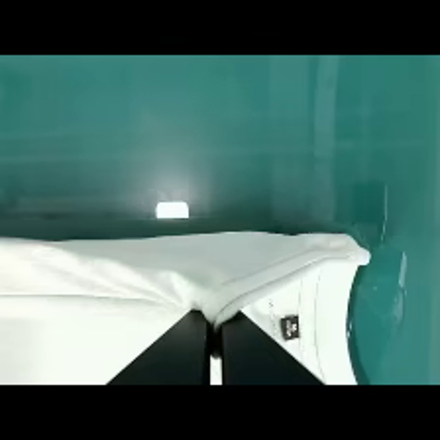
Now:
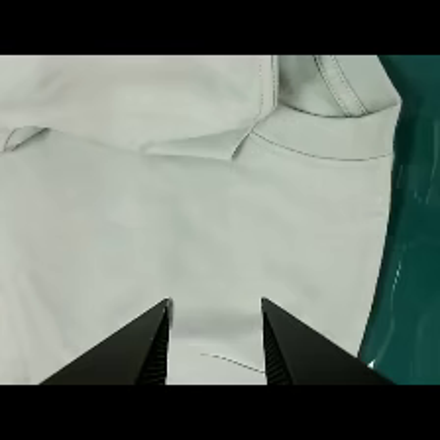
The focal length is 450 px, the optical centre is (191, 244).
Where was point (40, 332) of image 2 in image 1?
out of view
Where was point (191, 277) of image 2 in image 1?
out of view
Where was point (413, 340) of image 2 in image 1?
out of view
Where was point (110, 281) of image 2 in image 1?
out of view
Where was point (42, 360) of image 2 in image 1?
out of view
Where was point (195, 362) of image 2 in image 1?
out of view
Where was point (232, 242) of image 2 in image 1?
out of view
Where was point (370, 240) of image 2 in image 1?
out of view
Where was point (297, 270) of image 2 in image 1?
out of view
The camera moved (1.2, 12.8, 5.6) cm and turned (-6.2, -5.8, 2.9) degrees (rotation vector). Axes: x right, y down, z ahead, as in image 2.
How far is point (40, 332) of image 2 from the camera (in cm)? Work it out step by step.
Match in image 1: out of view, so can't triangulate
Estimated depth ~ 40.3 cm
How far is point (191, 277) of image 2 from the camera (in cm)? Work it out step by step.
Match in image 1: out of view, so can't triangulate
Estimated depth ~ 33.2 cm
